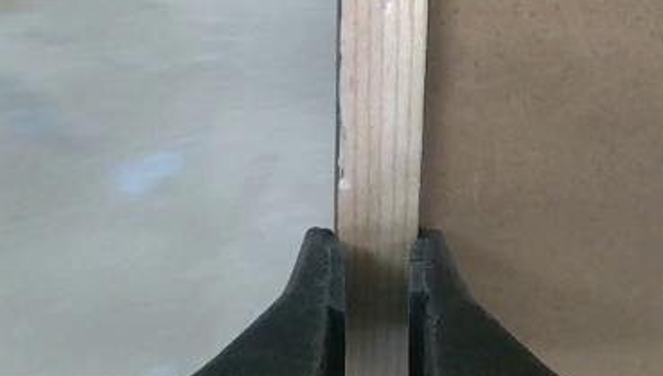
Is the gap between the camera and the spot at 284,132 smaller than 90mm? No
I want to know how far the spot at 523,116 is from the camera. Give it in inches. 6.5in, roughly.
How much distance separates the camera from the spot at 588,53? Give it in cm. About 16.4cm.
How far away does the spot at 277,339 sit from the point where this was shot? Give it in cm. 9.4cm, roughly.
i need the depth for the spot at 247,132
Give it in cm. Approximately 22.1cm.
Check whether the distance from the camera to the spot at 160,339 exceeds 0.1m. Yes
